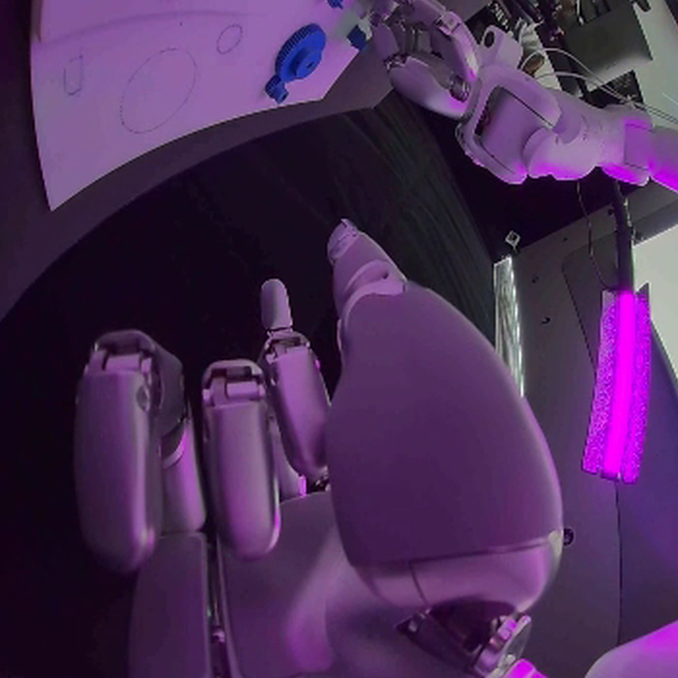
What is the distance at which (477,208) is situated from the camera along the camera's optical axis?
2396 millimetres

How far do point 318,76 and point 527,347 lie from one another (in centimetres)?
201.3

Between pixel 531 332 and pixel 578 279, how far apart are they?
0.564m

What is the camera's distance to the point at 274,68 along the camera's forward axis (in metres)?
0.218

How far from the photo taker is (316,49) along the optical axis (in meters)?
0.209

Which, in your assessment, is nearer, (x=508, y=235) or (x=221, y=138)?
(x=221, y=138)

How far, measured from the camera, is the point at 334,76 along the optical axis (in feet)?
1.067

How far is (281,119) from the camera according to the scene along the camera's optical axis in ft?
1.134

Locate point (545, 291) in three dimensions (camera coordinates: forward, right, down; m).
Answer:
(1.797, 1.760, -0.325)

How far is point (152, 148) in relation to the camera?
17.5 centimetres

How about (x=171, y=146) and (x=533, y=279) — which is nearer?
(x=171, y=146)

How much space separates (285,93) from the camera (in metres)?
0.243

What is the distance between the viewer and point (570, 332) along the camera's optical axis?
1.396 m

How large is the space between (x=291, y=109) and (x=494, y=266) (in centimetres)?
296.7

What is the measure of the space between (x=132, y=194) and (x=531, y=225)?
3.088 metres

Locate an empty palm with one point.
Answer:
(283,587)

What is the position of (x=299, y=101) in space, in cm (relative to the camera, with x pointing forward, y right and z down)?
(32.5, -6.1, -28.2)

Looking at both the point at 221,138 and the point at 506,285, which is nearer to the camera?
the point at 221,138
